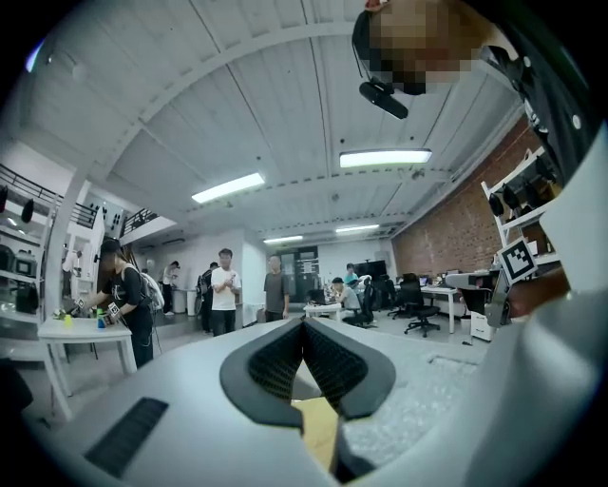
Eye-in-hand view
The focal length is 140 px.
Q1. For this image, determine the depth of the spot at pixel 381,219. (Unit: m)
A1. 4.012 metres

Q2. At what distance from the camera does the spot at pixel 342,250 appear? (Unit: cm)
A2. 499.8 centimetres

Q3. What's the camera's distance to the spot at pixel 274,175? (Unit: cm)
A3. 219.8 centimetres

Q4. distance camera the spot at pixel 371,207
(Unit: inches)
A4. 137.8 inches

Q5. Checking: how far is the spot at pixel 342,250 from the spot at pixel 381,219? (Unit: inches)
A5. 66.9 inches

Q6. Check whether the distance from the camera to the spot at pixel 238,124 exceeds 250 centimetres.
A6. nope

